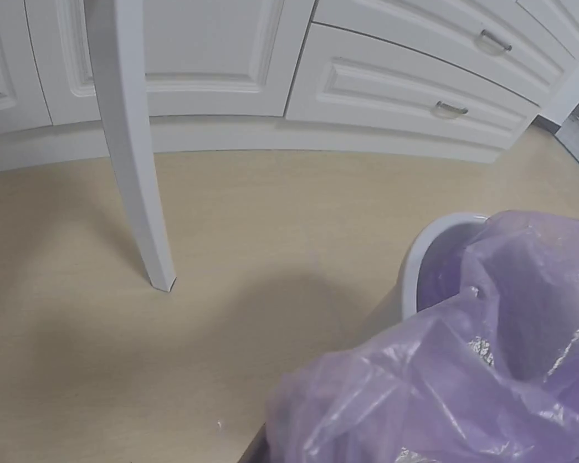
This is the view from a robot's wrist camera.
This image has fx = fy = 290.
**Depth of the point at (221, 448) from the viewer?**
259mm

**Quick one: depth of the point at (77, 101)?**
371mm

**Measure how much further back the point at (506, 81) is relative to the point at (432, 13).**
154mm

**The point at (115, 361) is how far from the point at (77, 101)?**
384mm

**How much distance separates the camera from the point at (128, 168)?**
206mm

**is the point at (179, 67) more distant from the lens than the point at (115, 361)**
Yes

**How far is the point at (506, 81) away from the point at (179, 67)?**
725mm

